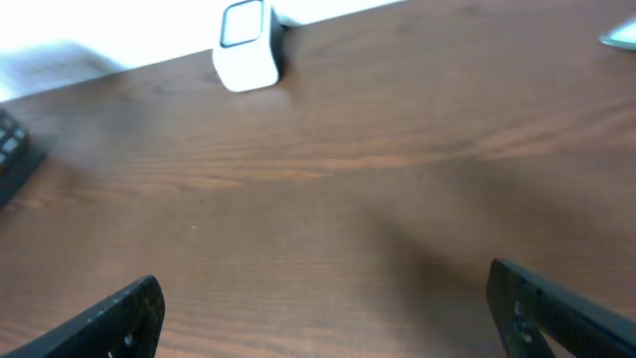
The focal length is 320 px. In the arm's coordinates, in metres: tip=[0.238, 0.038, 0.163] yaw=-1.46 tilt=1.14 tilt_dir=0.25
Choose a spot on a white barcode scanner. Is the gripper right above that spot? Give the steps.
White barcode scanner: pixel (248, 50)
Spot straight below the gripper: below the image
Error right in the image ≈ -0.127 m
Error up in the image ≈ 0.378 m
Image right, in the arm's axes = (cos(yaw), sin(yaw)) = (cos(-1.46), sin(-1.46)) = (0.111, -0.994)
Image up, in the arm's axes = (-sin(yaw), cos(yaw)) = (0.994, 0.111)
Move = error right × image right + error up × image up = -0.127 × (0.111, -0.994) + 0.378 × (0.994, 0.111) = (0.362, 0.168) m
Goal = tip + move = (0.238, 0.038) + (0.362, 0.168) = (0.600, 0.206) m
Length of the move = √(0.362² + 0.168²) = 0.399 m
Lined up (within 0.02 m)? 0.399 ≥ 0.02, so no
